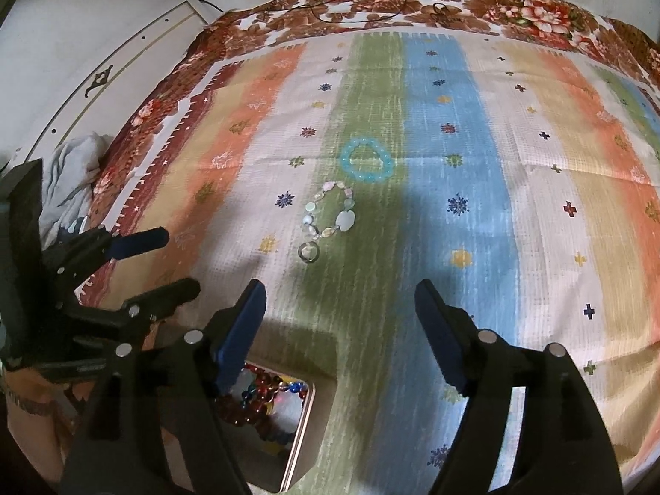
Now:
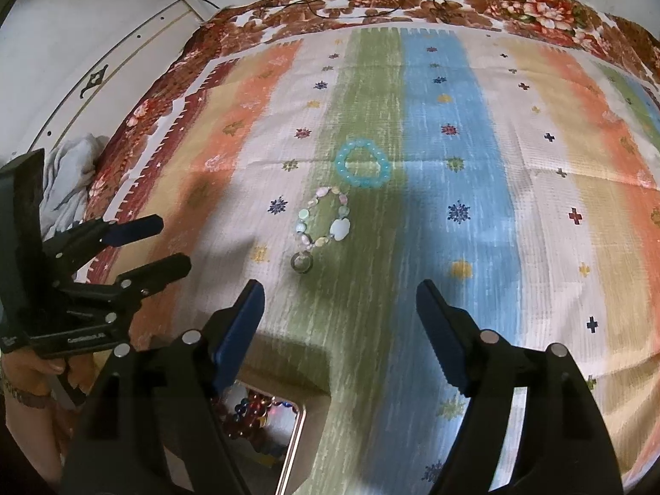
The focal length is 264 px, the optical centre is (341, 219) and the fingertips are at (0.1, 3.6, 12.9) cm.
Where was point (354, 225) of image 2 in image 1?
[358, 217]
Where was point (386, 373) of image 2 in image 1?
[391, 356]
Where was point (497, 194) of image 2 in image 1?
[494, 188]
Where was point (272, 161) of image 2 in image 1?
[279, 158]
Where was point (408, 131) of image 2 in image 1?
[409, 129]
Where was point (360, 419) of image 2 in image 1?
[366, 404]
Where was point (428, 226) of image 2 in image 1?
[429, 218]
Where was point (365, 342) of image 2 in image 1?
[371, 327]
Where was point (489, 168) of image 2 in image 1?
[487, 164]
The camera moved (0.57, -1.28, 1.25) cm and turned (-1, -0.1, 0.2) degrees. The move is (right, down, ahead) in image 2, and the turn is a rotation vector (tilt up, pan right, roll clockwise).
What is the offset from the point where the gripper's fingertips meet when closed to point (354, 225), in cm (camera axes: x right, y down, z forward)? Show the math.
In image 1: (358, 217)
Lens distortion: small
Without the rotation = (358, 217) rotated by (1, 0.1, -0.2) degrees = (358, 212)
Disparity in y = 212 - 225 = -13 px
Pixels from centre = 212 - 219 = -7 px
Depth = (focal length · move down - pixels from centre · move ahead) / disparity = (264 · (-1.28) - (-7) · 1.25) / (-13) = (-337.92 - (-8.75)) / (-13) = -329.17 / (-13) = 25.3 cm
Right of the camera = (x - centre x) · depth / focal length = (354 - 341) · 25.3 / 264 = 1.2 cm
Down from the camera = (y - centre y) · depth / focal length = (225 - 219) · 25.3 / 264 = 0.6 cm
From the fingertips = (right, down, depth) - fingertips = (1.2, 0.6, 25.3) - (0.1, 3.6, 12.9) = (1.1, -3.0, 12.4) cm
If I closed now, would that point be between the fingertips? no
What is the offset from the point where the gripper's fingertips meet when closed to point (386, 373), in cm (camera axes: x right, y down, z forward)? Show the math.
In image 1: (391, 356)
Lens distortion: too large to triangulate
Estimated depth ≈ 18.0 cm
Right of the camera ≈ 3.6 cm
Down from the camera ≈ 12.2 cm
From the fingertips = (right, down, depth) - fingertips = (3.6, 12.2, 18.0) - (0.1, 3.6, 12.9) = (3.5, 8.6, 5.1) cm
If I closed now, would that point be between the fingertips? no
